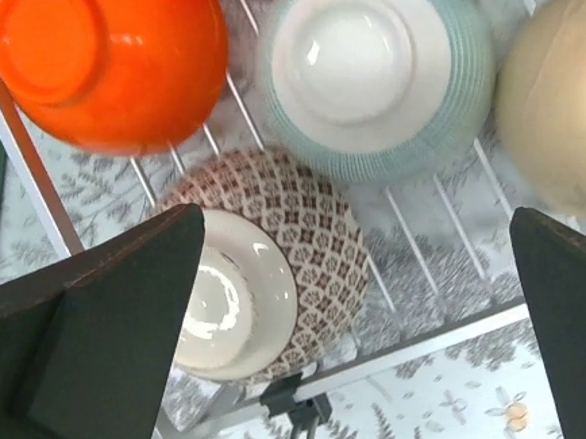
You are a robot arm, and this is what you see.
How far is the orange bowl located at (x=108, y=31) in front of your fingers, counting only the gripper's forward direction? 9.4 centimetres
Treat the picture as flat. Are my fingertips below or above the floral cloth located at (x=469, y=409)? above
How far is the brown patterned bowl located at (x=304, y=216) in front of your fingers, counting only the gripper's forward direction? 4.6 centimetres
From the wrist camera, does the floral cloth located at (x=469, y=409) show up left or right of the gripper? right
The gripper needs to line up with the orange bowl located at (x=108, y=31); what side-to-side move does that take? left by 10.2 centimetres
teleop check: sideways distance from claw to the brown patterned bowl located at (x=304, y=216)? left by 2.4 centimetres
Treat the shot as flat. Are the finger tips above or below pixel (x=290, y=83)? below
